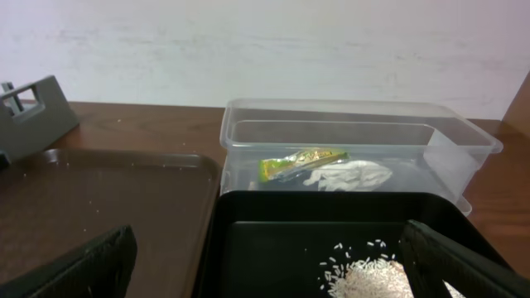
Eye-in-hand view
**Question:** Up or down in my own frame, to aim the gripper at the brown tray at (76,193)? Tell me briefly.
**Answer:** The gripper should go down.

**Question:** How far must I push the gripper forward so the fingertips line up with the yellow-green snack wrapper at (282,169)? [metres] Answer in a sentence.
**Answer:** Measured along the approach axis, the fingertips are short of the yellow-green snack wrapper at (282,169) by 0.253 metres.

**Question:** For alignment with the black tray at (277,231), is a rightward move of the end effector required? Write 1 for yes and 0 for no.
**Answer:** 1

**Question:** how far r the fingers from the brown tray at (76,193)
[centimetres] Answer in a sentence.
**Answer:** From the fingertips, the distance to the brown tray at (76,193) comes to 35.6 centimetres.

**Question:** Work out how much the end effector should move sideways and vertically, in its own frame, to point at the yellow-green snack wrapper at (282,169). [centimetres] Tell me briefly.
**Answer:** The gripper should go 2.6 centimetres right and 10.9 centimetres down.

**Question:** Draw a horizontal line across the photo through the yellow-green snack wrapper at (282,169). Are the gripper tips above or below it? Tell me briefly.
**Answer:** In the photo, the gripper tips are below the yellow-green snack wrapper at (282,169).

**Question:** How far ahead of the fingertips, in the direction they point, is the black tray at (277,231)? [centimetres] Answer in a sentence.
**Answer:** Projected onto the approach axis, the distance from the fingertips to the black tray at (277,231) comes to 17.1 centimetres.

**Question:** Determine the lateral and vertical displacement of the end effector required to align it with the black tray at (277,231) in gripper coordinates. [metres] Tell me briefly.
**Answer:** It's 0.016 metres right and 0.146 metres down.

